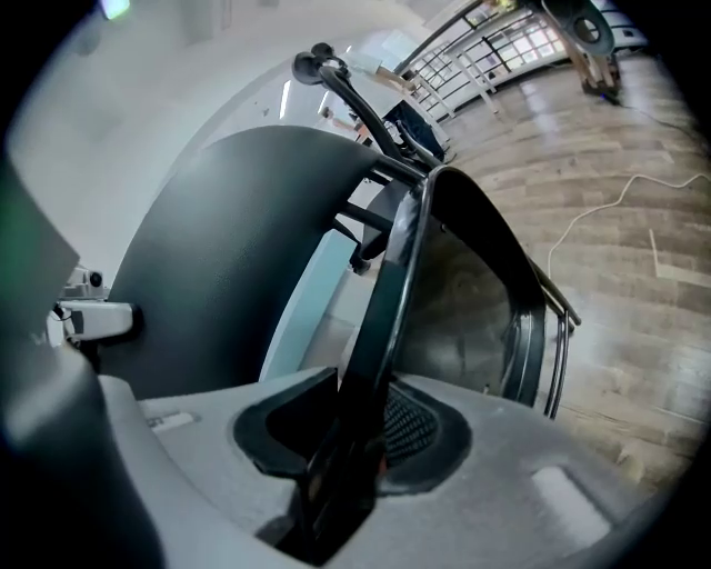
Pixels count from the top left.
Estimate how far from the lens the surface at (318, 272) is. Somewhere near 0.132 m.
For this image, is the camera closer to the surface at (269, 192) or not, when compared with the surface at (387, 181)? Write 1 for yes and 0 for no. 1
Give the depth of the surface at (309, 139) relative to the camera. It's roughly 0.143 m from the lens.
